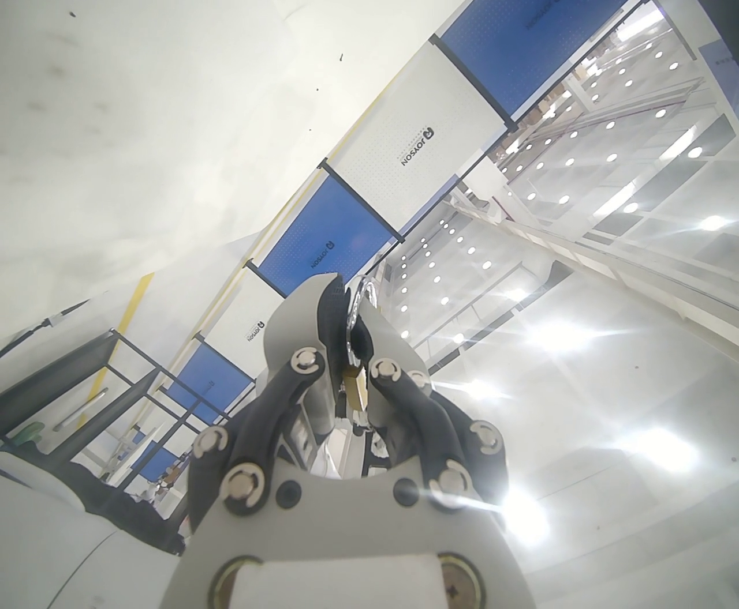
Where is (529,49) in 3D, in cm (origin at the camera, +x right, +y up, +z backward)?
(152.2, 228.2, -227.1)

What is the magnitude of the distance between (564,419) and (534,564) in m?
2.610

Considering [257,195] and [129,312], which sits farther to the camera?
[129,312]

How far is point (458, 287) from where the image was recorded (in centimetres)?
764.7

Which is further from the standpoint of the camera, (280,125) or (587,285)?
(587,285)

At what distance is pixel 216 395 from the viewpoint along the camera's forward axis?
14.835ft

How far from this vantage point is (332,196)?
3.083 m

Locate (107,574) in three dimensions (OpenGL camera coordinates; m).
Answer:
(-0.303, -0.325, -0.289)

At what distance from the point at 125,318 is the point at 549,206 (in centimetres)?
833.3

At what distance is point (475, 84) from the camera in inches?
96.27

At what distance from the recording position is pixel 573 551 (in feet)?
13.869

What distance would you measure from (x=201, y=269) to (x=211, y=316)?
72.54 inches

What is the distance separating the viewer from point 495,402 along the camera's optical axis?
5.945 metres

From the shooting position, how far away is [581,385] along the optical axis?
5067 millimetres

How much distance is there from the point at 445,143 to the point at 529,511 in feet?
20.563

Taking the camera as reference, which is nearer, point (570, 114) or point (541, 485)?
point (541, 485)

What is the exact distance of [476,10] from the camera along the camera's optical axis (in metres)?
2.231

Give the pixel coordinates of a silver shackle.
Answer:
[364, 289]
